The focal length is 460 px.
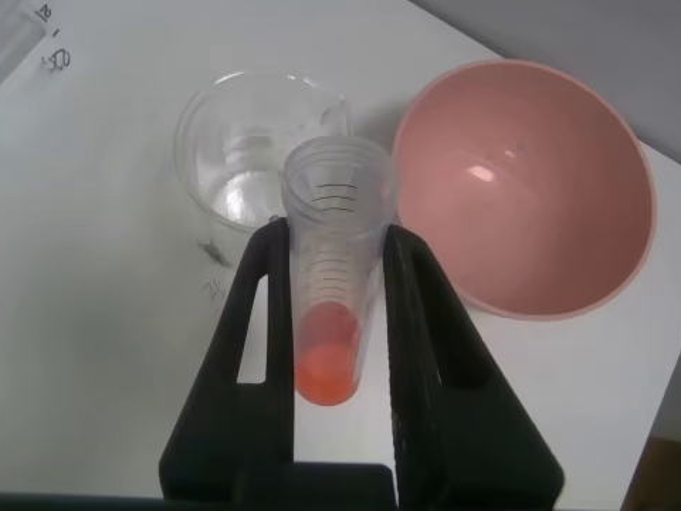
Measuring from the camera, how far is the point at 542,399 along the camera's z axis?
31.1 cm

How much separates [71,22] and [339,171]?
29.2cm

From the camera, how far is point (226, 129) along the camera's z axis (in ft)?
0.713

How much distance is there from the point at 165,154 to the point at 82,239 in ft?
0.250

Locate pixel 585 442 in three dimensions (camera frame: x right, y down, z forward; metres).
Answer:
(0.157, 0.121, 0.310)

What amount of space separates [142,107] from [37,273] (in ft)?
0.421

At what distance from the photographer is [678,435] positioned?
783 mm

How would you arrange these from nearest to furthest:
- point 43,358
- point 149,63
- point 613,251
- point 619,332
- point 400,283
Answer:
point 400,283 < point 43,358 < point 613,251 < point 149,63 < point 619,332

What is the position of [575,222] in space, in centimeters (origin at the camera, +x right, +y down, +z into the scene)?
(14.7, -2.1, 30.4)

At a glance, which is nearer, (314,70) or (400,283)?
(400,283)

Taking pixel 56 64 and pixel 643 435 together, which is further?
pixel 643 435

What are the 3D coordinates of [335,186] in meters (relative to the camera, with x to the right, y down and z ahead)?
(-0.002, -0.020, 0.135)

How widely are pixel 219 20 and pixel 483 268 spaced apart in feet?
0.835

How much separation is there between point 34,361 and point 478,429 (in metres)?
0.273

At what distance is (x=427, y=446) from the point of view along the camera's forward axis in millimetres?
76

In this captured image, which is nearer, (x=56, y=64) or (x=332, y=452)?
(x=332, y=452)

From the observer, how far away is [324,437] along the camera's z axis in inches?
10.93

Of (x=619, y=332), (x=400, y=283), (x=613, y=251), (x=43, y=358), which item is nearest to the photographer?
(x=400, y=283)

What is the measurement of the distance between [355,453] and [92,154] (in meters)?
0.253

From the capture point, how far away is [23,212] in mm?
271

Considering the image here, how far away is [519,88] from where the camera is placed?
0.286 m

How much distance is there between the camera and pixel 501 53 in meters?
0.364

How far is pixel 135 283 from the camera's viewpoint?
275 millimetres
